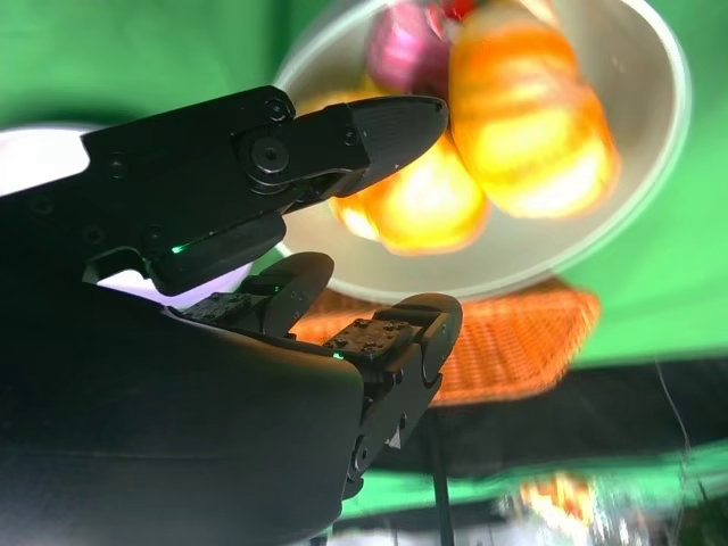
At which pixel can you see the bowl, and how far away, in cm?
(654, 171), 23.2 cm

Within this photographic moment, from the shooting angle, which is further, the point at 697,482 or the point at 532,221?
the point at 697,482

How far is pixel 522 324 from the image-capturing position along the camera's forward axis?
0.464m

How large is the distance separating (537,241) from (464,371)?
0.233m

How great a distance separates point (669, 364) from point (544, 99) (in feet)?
3.162

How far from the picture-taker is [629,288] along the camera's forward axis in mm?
475

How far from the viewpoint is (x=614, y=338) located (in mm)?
571

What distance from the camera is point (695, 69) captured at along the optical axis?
27.2 centimetres

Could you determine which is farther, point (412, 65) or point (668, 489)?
point (668, 489)

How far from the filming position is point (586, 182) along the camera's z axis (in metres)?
0.186

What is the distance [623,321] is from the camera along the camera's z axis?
0.535 m

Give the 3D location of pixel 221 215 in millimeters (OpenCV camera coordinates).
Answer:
(-26, -10, 77)

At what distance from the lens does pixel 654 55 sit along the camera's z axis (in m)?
0.199

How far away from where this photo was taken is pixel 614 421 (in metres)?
0.870

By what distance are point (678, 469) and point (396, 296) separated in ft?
2.949

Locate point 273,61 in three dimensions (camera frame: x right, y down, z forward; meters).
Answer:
(-0.054, -0.118, 0.247)

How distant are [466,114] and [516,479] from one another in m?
0.866

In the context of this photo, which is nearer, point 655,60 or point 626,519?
point 655,60
